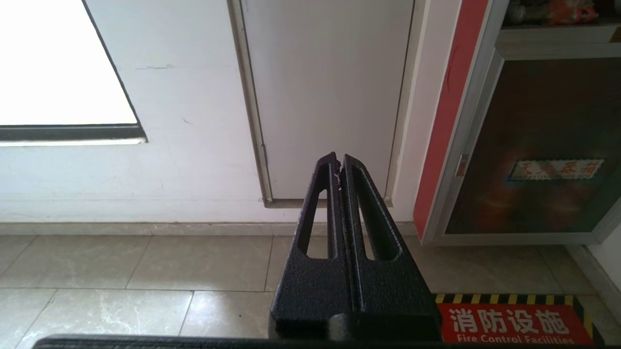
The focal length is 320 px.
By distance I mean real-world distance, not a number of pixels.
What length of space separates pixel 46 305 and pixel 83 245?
30.5cm

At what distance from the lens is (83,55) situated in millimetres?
1073

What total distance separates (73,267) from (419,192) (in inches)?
62.77

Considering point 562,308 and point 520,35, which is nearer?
point 520,35

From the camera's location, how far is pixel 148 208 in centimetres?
145.2

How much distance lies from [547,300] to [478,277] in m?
0.249

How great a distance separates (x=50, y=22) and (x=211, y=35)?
0.552 meters

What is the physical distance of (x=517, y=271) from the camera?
1326 millimetres

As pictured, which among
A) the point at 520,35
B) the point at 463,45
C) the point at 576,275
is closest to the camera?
the point at 520,35

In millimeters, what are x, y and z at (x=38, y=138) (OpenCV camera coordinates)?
(-1126, -156, 1258)

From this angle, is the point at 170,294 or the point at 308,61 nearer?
the point at 308,61

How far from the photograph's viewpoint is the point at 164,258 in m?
1.448

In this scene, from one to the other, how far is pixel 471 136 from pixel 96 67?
1278mm

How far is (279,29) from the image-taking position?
96.1cm

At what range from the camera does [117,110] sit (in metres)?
1.210

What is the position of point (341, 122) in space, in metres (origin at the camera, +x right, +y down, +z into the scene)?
(0.097, -0.202, 1.166)

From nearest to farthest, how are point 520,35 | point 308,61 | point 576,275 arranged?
point 520,35
point 308,61
point 576,275

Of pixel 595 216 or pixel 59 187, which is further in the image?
pixel 59 187

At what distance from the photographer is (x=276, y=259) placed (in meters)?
1.423

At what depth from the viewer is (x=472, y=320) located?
118.1 centimetres

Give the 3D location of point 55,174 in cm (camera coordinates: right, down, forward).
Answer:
(-112.5, -1.1, 133.8)

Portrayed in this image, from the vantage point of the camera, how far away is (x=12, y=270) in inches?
56.41

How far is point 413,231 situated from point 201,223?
1.004m
